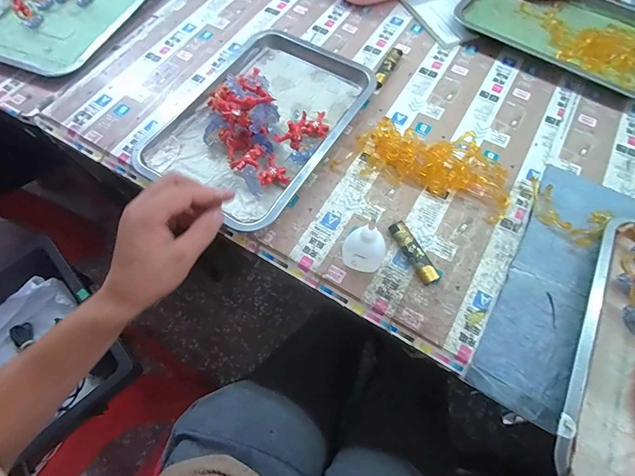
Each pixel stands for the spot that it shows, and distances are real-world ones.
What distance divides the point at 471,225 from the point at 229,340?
0.841 m

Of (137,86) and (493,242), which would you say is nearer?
(493,242)

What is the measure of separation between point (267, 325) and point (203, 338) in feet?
0.642

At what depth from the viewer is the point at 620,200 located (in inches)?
16.27

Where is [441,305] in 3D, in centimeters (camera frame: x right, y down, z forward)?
(13.3, 7.3, 36.6)

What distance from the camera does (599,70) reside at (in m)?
0.492

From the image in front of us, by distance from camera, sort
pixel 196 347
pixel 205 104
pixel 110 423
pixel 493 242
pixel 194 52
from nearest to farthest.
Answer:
pixel 493 242, pixel 205 104, pixel 194 52, pixel 110 423, pixel 196 347

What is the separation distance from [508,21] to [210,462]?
2.493 ft

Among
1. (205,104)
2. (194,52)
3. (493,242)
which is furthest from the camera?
(194,52)

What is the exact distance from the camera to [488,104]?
483mm

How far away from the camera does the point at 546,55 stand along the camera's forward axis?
51.7 centimetres

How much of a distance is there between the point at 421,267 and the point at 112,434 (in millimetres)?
634

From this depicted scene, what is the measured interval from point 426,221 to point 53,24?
28.30 inches

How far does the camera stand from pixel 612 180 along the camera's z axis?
16.74 inches

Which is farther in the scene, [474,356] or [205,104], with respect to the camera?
[205,104]

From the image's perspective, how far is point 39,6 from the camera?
1.989ft

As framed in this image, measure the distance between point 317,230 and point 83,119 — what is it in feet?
1.222

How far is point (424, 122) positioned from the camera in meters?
0.472

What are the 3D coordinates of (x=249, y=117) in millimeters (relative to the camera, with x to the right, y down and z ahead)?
(-83, -148, 417)

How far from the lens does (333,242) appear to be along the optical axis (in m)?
0.398

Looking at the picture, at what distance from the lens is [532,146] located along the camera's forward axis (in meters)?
0.451

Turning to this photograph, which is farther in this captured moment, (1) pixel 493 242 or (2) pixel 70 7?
(2) pixel 70 7

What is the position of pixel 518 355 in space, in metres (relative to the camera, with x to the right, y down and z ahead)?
(0.200, 0.117, 0.341)
